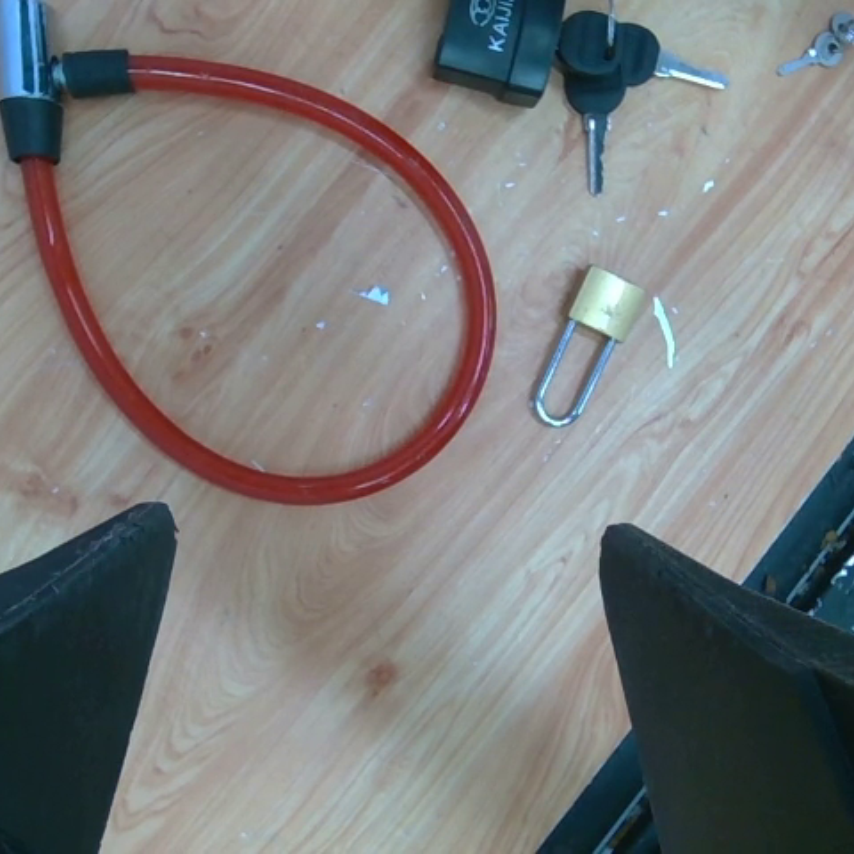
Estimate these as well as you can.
Operator: If the gripper must move away from the small key at pixel (826,52), should it shift right or left in this view?
Robot: Left.
Operator: Someone behind the camera has a finger on the black padlock at pixel (497,48). Should I tell them to slide it left or right to reach the small key at pixel (826,52)?
Robot: Right.
Operator: When listing objects in order starting from the image's left edge, does the black padlock at pixel (497,48) come after or before the gripper?
Robot: After.
